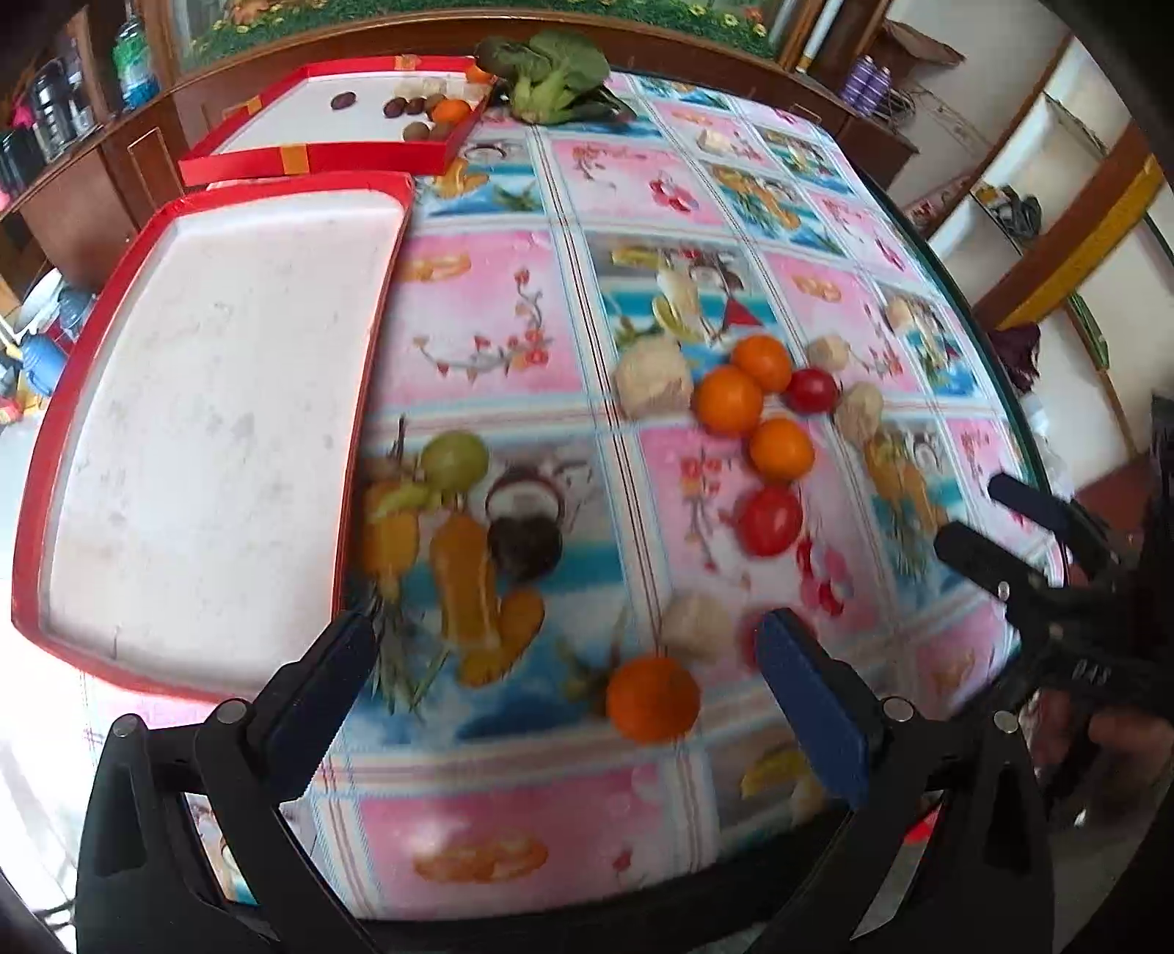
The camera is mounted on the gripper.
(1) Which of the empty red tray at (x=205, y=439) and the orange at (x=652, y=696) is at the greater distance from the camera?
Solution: It would be the empty red tray.
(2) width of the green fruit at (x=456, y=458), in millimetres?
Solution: Close to 28 millimetres.
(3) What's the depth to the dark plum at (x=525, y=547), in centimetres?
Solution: Somewhere near 16.4 centimetres.
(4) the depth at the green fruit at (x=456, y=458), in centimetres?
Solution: 17.2 centimetres or so.
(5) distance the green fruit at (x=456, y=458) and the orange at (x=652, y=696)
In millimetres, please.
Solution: Around 115 millimetres.
